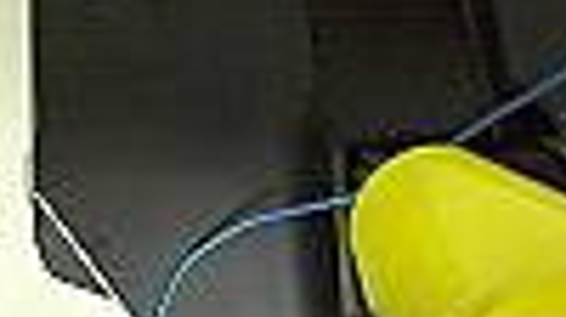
The camera sees the spot at pixel (172, 76) at a depth of 41.0 cm.
Along the camera's viewing axis, the spot at pixel (348, 280) is 37.4 cm out.
The spot at pixel (302, 189) appears at a camera distance of 41.2 cm.
Relative to the camera, the spot at pixel (178, 25) sits at a depth of 41.6 cm.
The spot at pixel (302, 150) appears at a camera distance of 41.5 cm.
The distance from the camera to the spot at pixel (82, 217) is 38.6 cm.
